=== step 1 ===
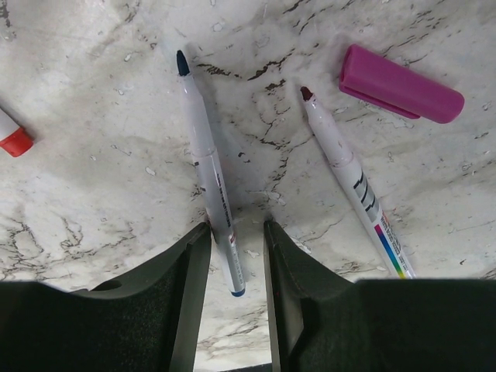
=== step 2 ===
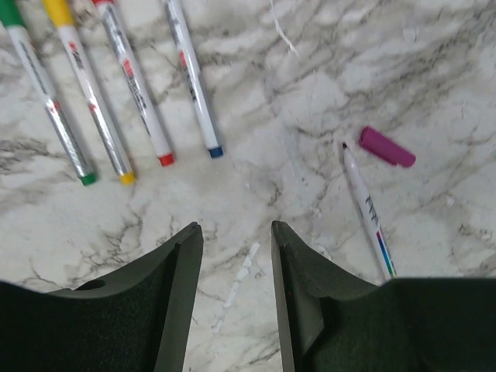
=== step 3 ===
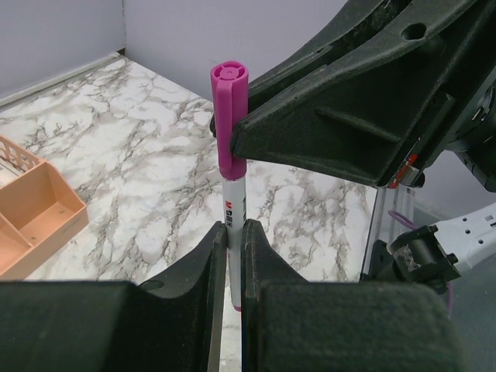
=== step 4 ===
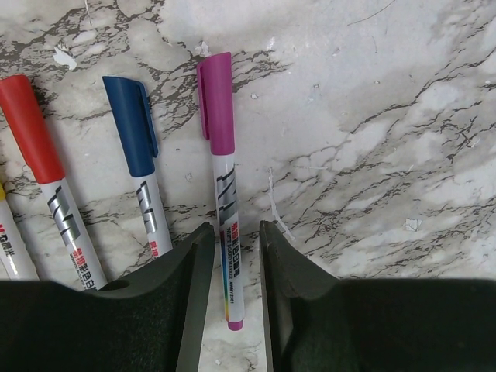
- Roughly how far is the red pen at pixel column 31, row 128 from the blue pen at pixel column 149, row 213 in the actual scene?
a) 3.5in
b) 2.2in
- b
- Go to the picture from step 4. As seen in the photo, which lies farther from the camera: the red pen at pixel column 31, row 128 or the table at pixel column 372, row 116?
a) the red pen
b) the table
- b
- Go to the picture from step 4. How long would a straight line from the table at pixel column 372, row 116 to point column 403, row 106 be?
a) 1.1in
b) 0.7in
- b
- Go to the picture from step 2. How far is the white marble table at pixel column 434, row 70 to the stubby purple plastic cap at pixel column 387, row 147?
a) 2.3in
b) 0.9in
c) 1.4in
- a
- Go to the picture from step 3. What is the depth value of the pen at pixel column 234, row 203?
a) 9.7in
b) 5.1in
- b
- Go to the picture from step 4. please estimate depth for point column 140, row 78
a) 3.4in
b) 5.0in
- b
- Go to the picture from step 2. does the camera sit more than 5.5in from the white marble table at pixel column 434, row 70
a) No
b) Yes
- b
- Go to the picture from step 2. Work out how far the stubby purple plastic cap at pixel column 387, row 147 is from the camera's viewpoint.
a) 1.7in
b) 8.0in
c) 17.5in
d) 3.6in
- b
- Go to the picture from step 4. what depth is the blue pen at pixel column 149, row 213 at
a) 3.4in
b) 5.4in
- b
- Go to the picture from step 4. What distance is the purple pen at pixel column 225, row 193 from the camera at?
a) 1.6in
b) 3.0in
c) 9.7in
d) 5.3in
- d
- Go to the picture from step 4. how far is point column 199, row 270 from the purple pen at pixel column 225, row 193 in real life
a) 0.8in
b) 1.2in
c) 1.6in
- c
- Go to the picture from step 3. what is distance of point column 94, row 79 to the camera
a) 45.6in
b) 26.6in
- b
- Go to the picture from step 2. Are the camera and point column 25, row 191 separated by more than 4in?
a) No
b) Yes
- b
